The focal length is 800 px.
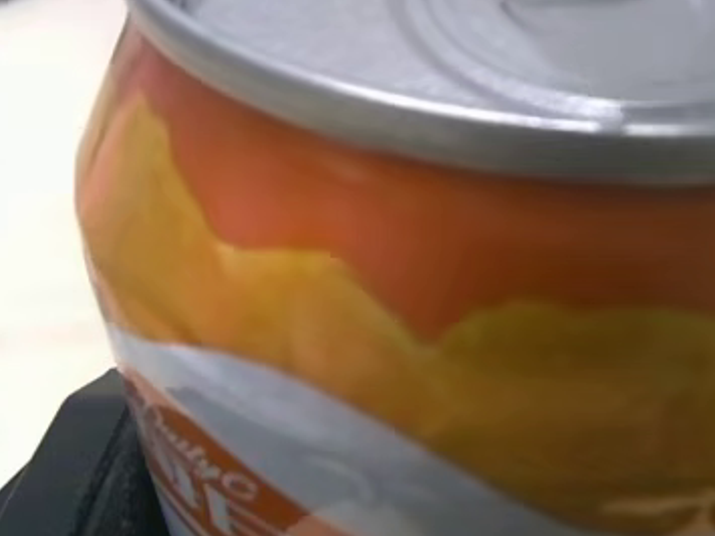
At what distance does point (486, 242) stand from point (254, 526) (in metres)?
0.026

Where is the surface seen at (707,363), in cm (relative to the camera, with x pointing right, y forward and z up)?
(2.3, 5.1, -0.6)

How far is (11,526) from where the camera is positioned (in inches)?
2.41

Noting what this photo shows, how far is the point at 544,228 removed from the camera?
0.172 ft

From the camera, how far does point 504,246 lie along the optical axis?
0.052 metres

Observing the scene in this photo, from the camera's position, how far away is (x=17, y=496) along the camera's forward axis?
0.064 m

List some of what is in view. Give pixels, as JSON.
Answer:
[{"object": "orange drink can", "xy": [538, 313]}]

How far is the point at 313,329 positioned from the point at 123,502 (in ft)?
0.093

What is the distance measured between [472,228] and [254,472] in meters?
0.022

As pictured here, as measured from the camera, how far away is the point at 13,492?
0.064 meters

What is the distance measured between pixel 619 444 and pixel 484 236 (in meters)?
0.016

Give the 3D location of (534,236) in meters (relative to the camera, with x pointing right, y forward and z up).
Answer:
(0.012, 0.052, 0.002)

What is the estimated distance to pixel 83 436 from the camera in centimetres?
6.9

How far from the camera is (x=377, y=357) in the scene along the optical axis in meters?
0.048

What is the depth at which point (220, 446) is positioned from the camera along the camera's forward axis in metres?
0.055
